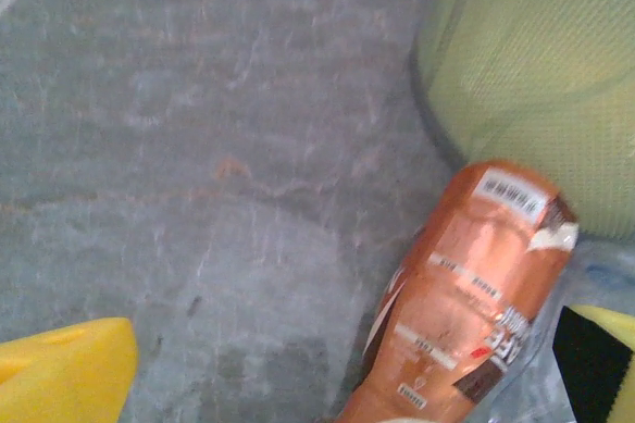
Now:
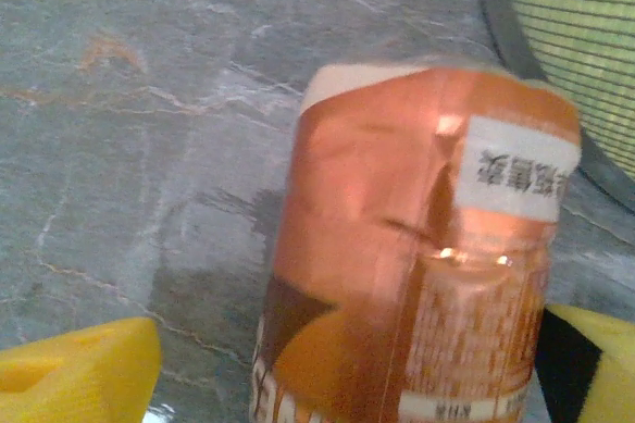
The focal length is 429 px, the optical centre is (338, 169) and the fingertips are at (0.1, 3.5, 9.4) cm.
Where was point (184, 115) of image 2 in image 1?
[273, 197]
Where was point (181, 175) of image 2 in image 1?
[274, 229]
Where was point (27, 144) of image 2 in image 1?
[188, 220]
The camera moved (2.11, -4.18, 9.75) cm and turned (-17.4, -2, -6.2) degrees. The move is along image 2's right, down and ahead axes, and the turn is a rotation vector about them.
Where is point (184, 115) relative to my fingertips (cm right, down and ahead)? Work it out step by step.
Same point in image 1: (273, 197)
Lens distortion: small
Without the rotation = (273, 197) rotated by (17.4, 2, 6.2) degrees = (291, 58)
Disparity in x = 291 - 184 = 107 px
Pixels from centre = 291 - 338 = -47 px
Depth = (focal length × move right - pixels from centre × move ahead) / disparity = (429 × 2.11 - (-47) × 9.75) / 107 = (905.19 - (-458.25)) / 107 = 1363.44 / 107 = 12.7 cm
Right of the camera = (x - centre x) × depth / focal length = (184 - 338) × 12.7 / 429 = -4.6 cm
Down from the camera = (y - centre y) × depth / focal length = (115 - 169) × 12.7 / 429 = -1.6 cm
From the fingertips = (right, down, depth) - fingertips = (-4.6, -1.6, 12.7) - (0.1, 3.5, 9.4) = (-4.7, -5.1, 3.3) cm
Is that point where the fingertips would close? no
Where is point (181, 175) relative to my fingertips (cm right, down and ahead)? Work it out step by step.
Same point in image 1: (274, 229)
Lens distortion: small
Without the rotation = (274, 229) rotated by (17.4, 2, 6.2) degrees = (290, 91)
Disparity in x = 290 - 181 = 109 px
Pixels from centre = 290 - 338 = -48 px
Depth = (focal length × move right - pixels from centre × move ahead) / disparity = (429 × 2.11 - (-48) × 9.75) / 109 = (905.19 - (-468)) / 109 = 1373.19 / 109 = 12.6 cm
Right of the camera = (x - centre x) × depth / focal length = (181 - 338) × 12.6 / 429 = -4.6 cm
Down from the camera = (y - centre y) × depth / focal length = (175 - 169) × 12.6 / 429 = 0.2 cm
From the fingertips = (right, down, depth) - fingertips = (-4.6, 0.2, 12.6) - (0.1, 3.5, 9.4) = (-4.7, -3.3, 3.2) cm
Is that point where the fingertips would close? no
